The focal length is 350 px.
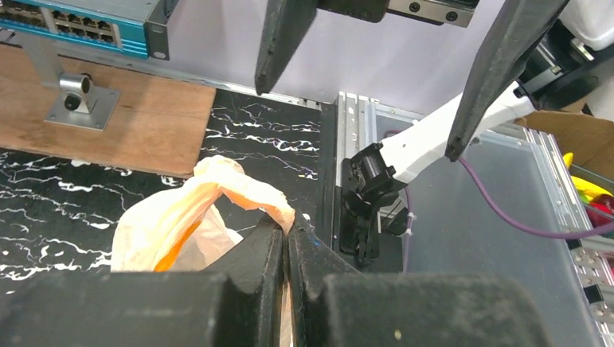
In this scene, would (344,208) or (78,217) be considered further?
(344,208)

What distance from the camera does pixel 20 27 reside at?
326mm

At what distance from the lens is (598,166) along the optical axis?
1183 mm

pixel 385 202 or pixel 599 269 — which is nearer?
pixel 385 202

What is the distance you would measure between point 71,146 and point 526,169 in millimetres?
963

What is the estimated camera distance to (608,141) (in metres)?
1.146

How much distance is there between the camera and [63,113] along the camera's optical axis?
0.581 m

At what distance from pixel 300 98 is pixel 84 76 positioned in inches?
16.82

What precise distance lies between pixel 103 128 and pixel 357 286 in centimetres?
67.2

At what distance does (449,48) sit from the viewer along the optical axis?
0.695m

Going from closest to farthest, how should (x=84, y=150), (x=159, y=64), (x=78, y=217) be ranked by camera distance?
(x=78, y=217) < (x=84, y=150) < (x=159, y=64)

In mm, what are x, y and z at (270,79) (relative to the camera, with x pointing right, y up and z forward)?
(-17, 44, 160)

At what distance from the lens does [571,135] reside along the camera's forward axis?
1.140 metres

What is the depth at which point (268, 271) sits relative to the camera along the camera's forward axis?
79mm

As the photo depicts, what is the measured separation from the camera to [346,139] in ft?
2.428

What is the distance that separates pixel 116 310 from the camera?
0.030 m

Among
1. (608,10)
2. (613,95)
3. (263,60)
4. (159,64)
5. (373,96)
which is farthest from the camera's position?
(613,95)

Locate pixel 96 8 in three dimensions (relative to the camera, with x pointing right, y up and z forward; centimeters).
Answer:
(-20.0, 15.7, 31.4)

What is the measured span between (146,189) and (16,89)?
1.012 ft

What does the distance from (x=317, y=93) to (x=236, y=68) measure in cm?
19.2

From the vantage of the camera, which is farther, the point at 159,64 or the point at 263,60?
the point at 159,64

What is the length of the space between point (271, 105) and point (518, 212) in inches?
22.74

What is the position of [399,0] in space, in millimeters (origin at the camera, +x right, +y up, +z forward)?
(49, 92, 184)
